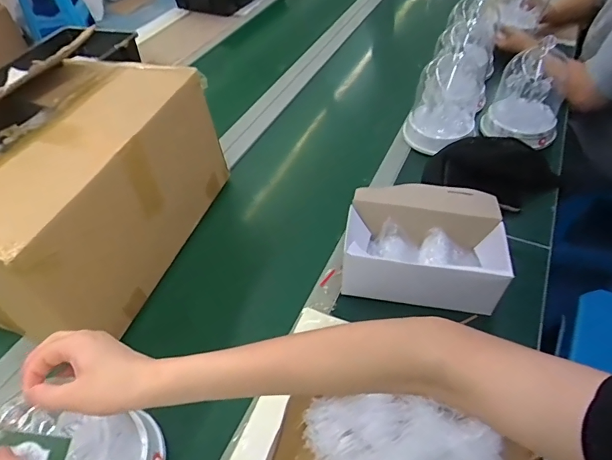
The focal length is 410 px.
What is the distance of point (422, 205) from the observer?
0.680 metres

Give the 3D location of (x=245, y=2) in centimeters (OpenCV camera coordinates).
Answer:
(-22.2, -83.8, 152.2)

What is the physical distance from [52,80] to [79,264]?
1.255 feet

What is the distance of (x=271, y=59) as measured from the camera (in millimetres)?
1264

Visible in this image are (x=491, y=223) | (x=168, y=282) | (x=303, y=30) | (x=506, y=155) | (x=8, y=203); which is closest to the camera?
(x=8, y=203)

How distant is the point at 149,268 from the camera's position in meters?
0.673

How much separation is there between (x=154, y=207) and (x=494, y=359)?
53.2 centimetres

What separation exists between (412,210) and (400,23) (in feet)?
5.565

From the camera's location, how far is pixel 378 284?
2.067 feet

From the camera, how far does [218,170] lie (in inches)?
32.69

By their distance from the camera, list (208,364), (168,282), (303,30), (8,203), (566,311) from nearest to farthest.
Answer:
(208,364) < (8,203) < (168,282) < (566,311) < (303,30)

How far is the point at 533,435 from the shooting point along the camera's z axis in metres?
0.286

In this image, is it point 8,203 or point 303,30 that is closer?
point 8,203

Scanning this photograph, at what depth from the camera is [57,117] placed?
629mm

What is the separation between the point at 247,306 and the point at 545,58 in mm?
738

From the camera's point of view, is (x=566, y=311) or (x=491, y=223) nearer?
(x=491, y=223)

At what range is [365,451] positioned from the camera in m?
0.480

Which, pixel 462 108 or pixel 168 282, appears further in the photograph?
pixel 462 108

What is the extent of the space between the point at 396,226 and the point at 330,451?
0.329 metres

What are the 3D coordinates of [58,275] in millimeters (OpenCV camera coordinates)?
(-300, 55, 499)

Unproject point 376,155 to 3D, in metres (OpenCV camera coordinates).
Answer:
(0.149, -0.157, 0.878)

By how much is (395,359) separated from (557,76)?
2.665 feet

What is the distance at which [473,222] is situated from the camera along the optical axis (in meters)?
0.646
